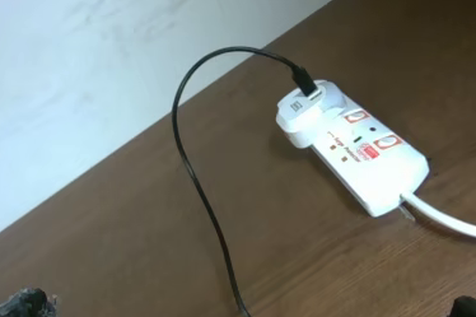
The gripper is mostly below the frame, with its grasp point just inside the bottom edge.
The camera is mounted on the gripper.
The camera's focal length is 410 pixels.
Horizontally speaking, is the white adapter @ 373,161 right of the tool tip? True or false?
True
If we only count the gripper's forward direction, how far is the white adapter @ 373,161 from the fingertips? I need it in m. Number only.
0.262
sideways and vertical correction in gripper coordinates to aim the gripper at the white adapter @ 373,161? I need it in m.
right by 0.105, then down by 0.079
